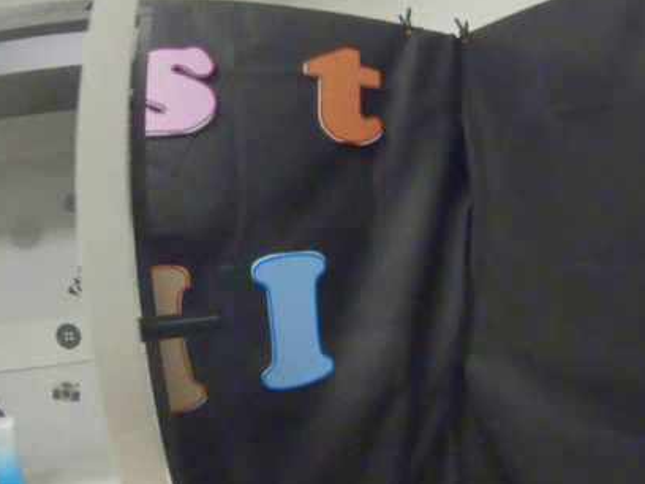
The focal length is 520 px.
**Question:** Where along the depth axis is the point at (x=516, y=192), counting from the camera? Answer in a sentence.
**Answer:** The distance from the camera to the point at (x=516, y=192) is 1.19 m.

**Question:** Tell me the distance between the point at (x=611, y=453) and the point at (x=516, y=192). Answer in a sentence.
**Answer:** As the crow flies, the point at (x=611, y=453) to the point at (x=516, y=192) is 0.72 m.

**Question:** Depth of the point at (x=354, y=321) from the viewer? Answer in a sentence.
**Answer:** The camera's distance to the point at (x=354, y=321) comes out to 1.20 m.

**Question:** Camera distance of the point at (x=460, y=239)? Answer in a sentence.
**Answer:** The point at (x=460, y=239) is at a depth of 1.32 m.

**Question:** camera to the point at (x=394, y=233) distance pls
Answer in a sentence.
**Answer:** The point at (x=394, y=233) lies at roughly 1.26 m from the camera.

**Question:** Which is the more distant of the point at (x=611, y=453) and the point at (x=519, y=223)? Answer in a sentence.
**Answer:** Of the two, the point at (x=611, y=453) and the point at (x=519, y=223), the farther is the point at (x=519, y=223).

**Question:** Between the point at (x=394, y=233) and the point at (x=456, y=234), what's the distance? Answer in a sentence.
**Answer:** In the real scene, the point at (x=394, y=233) and the point at (x=456, y=234) are separated by 0.18 m, point to point.

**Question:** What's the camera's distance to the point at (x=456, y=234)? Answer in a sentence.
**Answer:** The point at (x=456, y=234) lies at roughly 1.32 m from the camera.

